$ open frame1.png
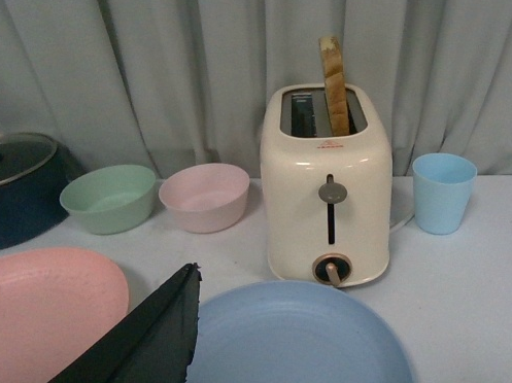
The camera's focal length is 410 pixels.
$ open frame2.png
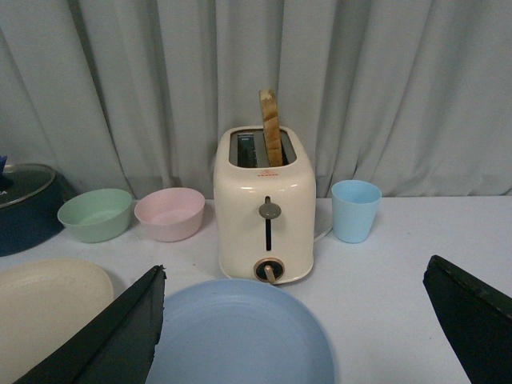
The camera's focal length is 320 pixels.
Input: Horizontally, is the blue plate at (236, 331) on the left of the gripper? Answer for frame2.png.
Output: yes
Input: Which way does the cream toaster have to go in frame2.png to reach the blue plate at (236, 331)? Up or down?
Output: down
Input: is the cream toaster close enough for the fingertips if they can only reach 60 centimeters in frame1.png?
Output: yes
